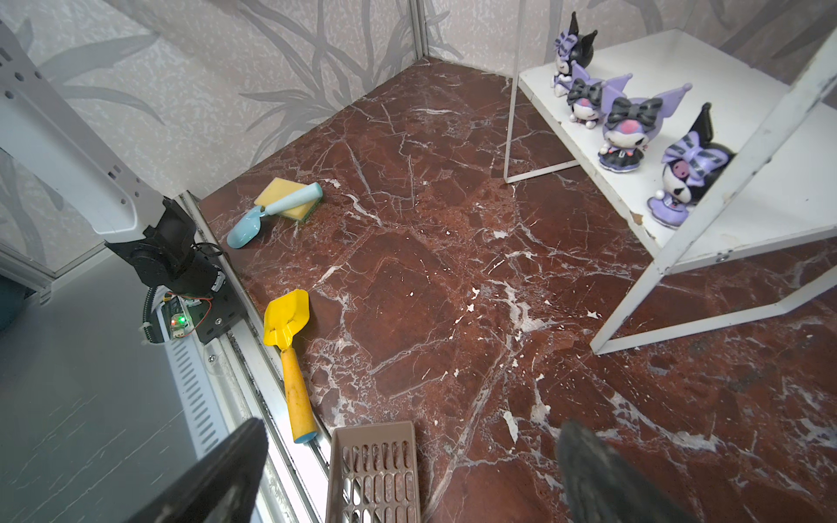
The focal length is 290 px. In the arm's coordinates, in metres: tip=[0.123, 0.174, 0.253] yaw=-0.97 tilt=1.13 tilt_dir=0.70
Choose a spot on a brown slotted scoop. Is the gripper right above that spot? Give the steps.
Brown slotted scoop: pixel (374, 466)
Going straight down, the gripper lands at: (456, 478)
Offset right in the image ≈ -0.083 m
Offset up in the image ≈ 0.011 m
Image right, in the arm's axes = (cos(yaw), sin(yaw)) = (cos(-0.97), sin(-0.97)) = (0.565, -0.825)
Image up, in the arm's axes = (-sin(yaw), cos(yaw)) = (0.825, 0.565)
Move = offset right · image right + offset up · image up = -0.083 · (0.565, -0.825) + 0.011 · (0.825, 0.565) = (-0.038, 0.075) m
Goal = tip + move = (0.123, 0.174) + (-0.038, 0.075) = (0.085, 0.249) m
Length of the move = √((-0.038)² + 0.075²) = 0.084 m
Lined up (within 0.02 m)? 0.084 ≥ 0.02, so no
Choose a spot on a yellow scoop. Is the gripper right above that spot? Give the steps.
Yellow scoop: pixel (288, 317)
Going straight down, the gripper lands at: (456, 478)
Offset right in the image ≈ -0.206 m
Offset up in the image ≈ 0.172 m
Image right, in the arm's axes = (cos(yaw), sin(yaw)) = (cos(-0.97), sin(-0.97)) = (0.565, -0.825)
Image up, in the arm's axes = (-sin(yaw), cos(yaw)) = (0.825, 0.565)
Move = offset right · image right + offset up · image up = -0.206 · (0.565, -0.825) + 0.172 · (0.825, 0.565) = (0.026, 0.267) m
Goal = tip + move = (0.123, 0.174) + (0.026, 0.267) = (0.149, 0.441) m
Length of the move = √(0.026² + 0.267²) = 0.268 m
Lined up (within 0.02 m)? 0.268 ≥ 0.02, so no
